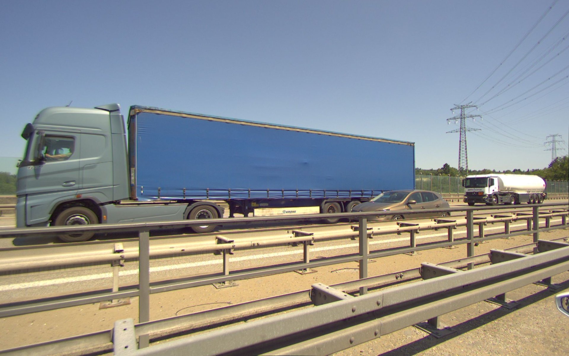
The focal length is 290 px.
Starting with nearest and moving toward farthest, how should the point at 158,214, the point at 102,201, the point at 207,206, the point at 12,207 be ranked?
the point at 102,201
the point at 158,214
the point at 207,206
the point at 12,207

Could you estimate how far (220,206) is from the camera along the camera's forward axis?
10.4 m

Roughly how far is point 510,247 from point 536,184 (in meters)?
38.0

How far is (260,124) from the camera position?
36.9 ft

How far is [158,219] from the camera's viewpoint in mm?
9381

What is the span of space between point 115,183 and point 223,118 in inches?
158

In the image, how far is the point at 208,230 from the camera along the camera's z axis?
1012 centimetres

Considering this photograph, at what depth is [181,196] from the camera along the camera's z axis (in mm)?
9721

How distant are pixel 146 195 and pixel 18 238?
3645 mm

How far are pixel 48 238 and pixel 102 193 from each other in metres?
1.90

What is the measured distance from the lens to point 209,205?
1018cm

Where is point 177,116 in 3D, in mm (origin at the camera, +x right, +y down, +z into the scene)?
(-3660, -2047, 9804)

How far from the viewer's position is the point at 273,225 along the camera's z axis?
38.5 ft

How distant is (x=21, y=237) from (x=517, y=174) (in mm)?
41931

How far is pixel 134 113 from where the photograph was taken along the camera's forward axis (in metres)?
9.08

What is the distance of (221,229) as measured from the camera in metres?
10.3

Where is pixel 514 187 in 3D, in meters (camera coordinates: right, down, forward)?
(25.36, 0.82, 32.54)

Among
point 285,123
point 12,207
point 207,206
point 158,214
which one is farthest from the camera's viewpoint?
point 12,207

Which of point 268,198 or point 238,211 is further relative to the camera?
point 268,198

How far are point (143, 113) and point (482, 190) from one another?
1251 inches

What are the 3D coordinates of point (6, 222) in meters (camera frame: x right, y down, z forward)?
(-12.91, 1.85, 13.44)

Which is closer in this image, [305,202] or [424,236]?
[424,236]

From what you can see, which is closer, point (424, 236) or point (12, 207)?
point (424, 236)
